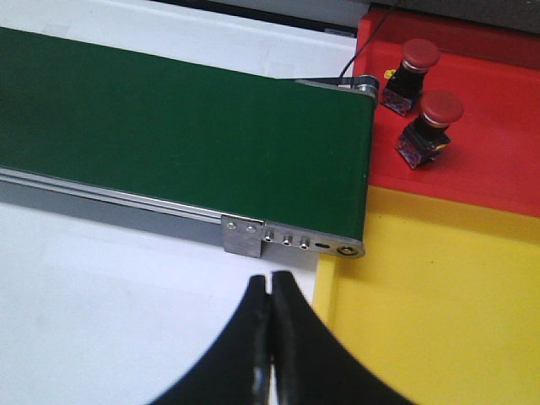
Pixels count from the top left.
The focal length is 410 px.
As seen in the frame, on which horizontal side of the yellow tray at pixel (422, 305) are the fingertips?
left
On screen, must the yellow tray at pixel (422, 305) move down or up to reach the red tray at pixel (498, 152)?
up
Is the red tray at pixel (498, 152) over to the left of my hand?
nope
